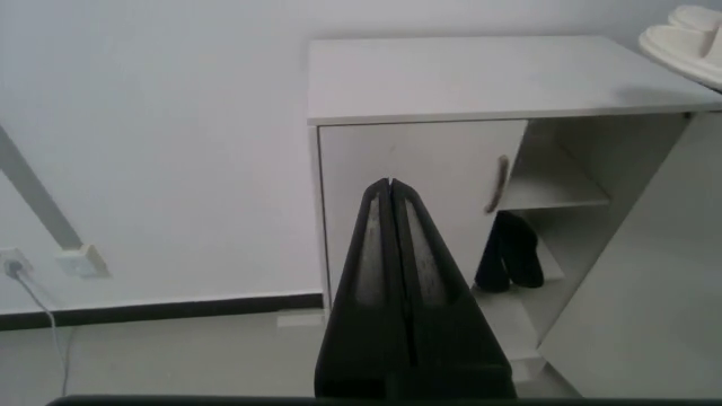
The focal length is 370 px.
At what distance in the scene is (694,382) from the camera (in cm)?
54.9

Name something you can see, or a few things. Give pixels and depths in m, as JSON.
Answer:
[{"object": "black slippers", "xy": [510, 254], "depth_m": 0.752}, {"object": "shelf", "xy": [554, 193], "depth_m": 0.599}, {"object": "closed door", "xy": [417, 169], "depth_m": 0.427}]

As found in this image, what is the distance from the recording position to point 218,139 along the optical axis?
0.664m

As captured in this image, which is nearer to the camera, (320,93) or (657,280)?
(320,93)

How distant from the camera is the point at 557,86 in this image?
0.445 metres

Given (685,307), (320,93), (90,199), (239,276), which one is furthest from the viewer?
(239,276)

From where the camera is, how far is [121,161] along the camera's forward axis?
2.215 feet

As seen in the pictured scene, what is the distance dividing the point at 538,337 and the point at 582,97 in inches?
23.91

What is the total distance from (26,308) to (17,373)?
15.4 cm

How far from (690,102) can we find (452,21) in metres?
0.331

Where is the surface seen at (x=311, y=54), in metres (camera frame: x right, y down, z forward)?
(-0.068, -0.212, 0.513)

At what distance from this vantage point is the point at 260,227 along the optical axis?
0.813m

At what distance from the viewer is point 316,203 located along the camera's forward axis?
435mm

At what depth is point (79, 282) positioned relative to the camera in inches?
34.55

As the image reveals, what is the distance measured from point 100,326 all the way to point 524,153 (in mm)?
1115

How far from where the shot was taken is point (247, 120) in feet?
2.118

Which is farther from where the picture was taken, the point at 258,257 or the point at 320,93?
the point at 258,257

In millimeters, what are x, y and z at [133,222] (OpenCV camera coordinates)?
(-475, 31, 773)
